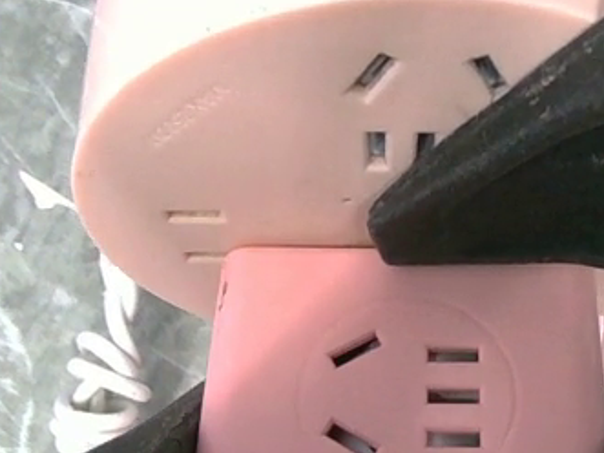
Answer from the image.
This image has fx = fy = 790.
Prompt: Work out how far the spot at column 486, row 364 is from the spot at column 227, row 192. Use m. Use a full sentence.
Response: The real-world distance between the spot at column 486, row 364 and the spot at column 227, row 192 is approximately 0.044 m.

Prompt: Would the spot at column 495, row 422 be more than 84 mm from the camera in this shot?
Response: Yes

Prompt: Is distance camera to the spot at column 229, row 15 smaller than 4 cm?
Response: No

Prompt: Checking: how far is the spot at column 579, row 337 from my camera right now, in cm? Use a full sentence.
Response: The camera sees the spot at column 579, row 337 at a depth of 11.1 cm.

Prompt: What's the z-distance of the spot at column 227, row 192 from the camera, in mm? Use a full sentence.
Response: The range from the camera to the spot at column 227, row 192 is 114 mm.

